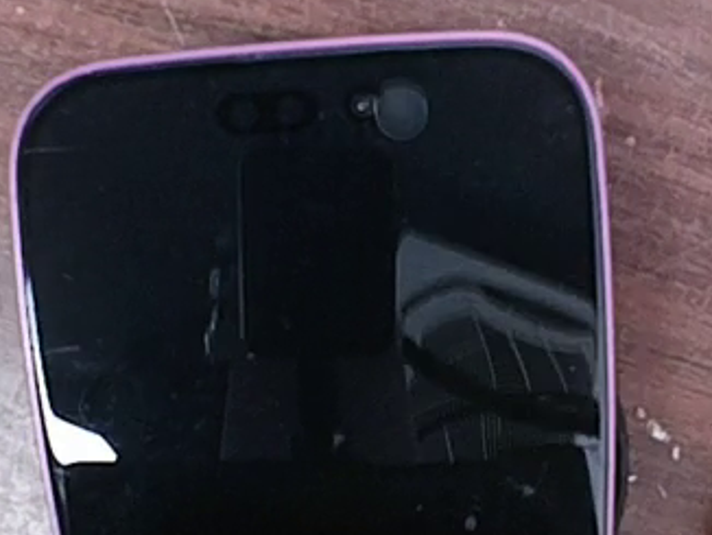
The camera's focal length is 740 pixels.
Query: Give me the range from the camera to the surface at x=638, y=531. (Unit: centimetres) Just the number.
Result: 10.9
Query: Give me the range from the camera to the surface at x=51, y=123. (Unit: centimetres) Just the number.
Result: 8.0
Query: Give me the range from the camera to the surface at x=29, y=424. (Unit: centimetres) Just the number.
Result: 10.8
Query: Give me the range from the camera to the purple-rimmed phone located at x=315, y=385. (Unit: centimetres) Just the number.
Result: 8.4
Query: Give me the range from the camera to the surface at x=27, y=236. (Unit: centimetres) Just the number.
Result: 8.1
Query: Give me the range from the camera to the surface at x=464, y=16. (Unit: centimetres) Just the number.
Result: 11.1
